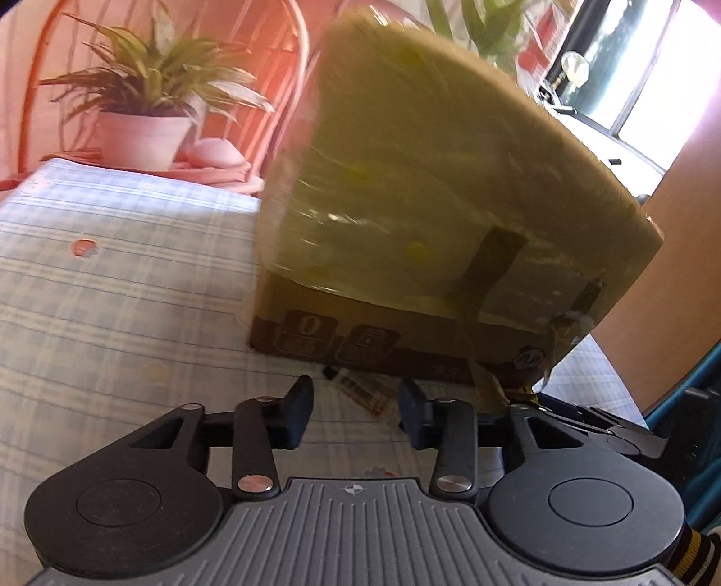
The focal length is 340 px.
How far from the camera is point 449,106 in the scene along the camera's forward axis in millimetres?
119

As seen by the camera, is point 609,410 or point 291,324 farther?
point 609,410

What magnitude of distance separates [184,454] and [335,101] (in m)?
0.134

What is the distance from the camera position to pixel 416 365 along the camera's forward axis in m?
0.249

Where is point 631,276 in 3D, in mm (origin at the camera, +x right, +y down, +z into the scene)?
(229, -23, 209)

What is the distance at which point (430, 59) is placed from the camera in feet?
0.343

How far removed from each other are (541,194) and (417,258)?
77mm

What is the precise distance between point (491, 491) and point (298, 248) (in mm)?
140

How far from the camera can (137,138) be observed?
34.1cm

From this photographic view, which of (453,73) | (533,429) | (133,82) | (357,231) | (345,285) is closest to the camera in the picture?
(533,429)

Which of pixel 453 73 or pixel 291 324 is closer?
pixel 453 73

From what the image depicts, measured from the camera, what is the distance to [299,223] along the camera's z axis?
15.7 cm

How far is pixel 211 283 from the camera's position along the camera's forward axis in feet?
0.879

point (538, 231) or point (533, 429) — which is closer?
point (533, 429)

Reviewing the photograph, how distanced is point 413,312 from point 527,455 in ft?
0.472

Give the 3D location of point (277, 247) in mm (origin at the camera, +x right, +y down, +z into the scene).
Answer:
(-40, -29, 169)

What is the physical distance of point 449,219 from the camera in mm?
160

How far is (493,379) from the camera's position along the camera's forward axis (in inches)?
10.17

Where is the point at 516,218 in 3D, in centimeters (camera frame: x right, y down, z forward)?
(8.6, -4.6, 16.1)

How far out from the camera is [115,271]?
0.749 ft

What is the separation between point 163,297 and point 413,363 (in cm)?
20.1

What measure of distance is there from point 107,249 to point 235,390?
176 mm

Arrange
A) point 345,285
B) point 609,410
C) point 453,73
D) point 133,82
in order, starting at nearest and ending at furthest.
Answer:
point 453,73, point 345,285, point 133,82, point 609,410
